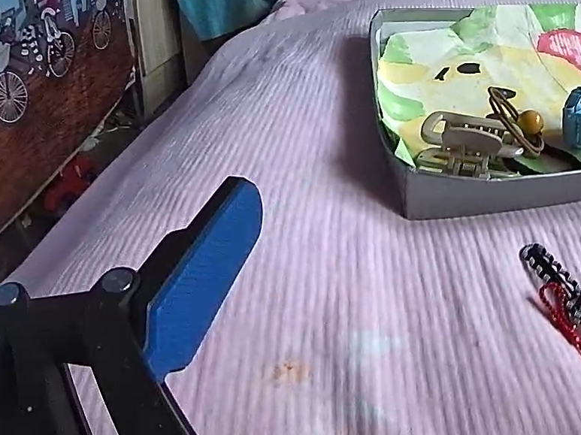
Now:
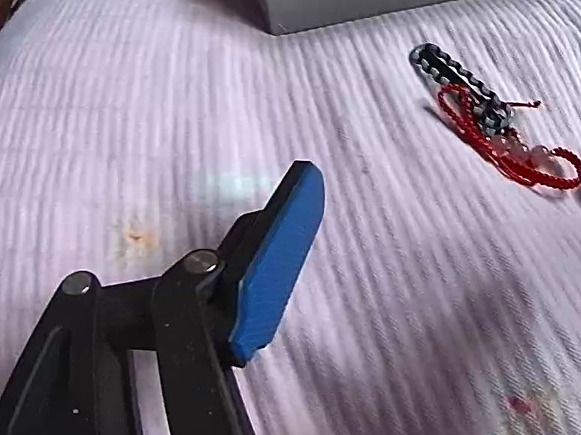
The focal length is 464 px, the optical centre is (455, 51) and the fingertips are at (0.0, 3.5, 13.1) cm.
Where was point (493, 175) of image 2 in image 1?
[573, 356]
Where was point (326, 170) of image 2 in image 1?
[446, 342]
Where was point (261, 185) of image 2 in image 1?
[394, 345]
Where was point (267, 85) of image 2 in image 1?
[402, 266]
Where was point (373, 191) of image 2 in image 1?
[480, 360]
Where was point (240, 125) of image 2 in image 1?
[379, 295]
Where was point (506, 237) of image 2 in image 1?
[576, 403]
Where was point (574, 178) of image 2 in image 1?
out of view
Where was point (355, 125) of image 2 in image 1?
[471, 307]
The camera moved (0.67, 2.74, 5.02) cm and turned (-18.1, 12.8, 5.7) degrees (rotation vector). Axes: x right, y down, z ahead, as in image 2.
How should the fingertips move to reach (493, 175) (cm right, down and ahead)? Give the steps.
Match in image 1: (573, 356)
Lens distortion: too large to triangulate
Estimated depth ≈ 16.2 cm
Right of the camera ≈ 1.4 cm
Down from the camera ≈ 4.5 cm
From the fingertips = (right, down, depth) − fingertips = (1.4, 4.5, 16.2) − (0.0, 3.5, 13.1) = (1.4, 1.0, 3.1) cm
Between the fingers? no
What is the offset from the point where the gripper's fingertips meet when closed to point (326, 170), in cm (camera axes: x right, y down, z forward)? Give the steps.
Match in image 1: (446, 342)
Lens distortion: too large to triangulate
Estimated depth ≈ 14.6 cm
Right of the camera ≈ -4.3 cm
Down from the camera ≈ 4.0 cm
From the fingertips = (right, down, depth) − fingertips = (-4.3, 4.0, 14.6) − (0.0, 3.5, 13.1) = (-4.3, 0.5, 1.5) cm
Between the fingers? maybe
